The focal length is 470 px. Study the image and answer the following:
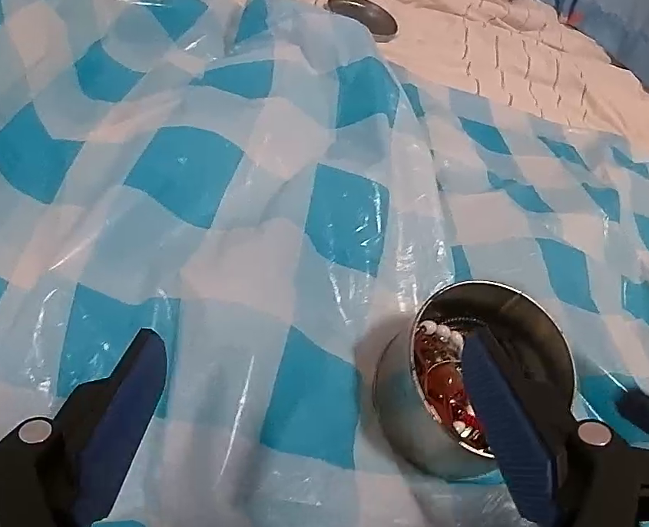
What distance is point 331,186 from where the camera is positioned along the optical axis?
276mm

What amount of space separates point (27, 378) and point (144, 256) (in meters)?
0.083

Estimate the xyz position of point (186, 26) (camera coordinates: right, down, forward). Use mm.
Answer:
(-125, -212, 376)

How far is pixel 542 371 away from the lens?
24.7 cm

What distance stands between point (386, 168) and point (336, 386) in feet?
0.475

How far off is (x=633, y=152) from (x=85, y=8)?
64.2 centimetres

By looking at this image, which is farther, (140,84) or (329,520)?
(140,84)

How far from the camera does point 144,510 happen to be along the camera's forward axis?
17.4 centimetres

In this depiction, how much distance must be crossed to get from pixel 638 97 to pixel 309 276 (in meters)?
0.827

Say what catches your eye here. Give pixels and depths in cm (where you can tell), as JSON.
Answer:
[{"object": "blue-and-white checked plastic sheet", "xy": [46, 190], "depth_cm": 24.0}, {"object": "tin", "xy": [407, 405], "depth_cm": 21.2}, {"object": "small metal lid", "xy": [362, 14]}]

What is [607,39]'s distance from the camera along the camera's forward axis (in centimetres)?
83.4

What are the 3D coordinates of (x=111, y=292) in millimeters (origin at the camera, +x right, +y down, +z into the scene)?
(-98, 15, 203)

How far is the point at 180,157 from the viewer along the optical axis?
251mm

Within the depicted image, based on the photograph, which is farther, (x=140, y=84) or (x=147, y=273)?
(x=140, y=84)

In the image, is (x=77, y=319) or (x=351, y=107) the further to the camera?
(x=351, y=107)

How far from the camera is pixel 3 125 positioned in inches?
8.60

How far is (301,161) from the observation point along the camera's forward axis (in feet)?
0.916

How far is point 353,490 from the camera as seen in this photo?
20.2 cm
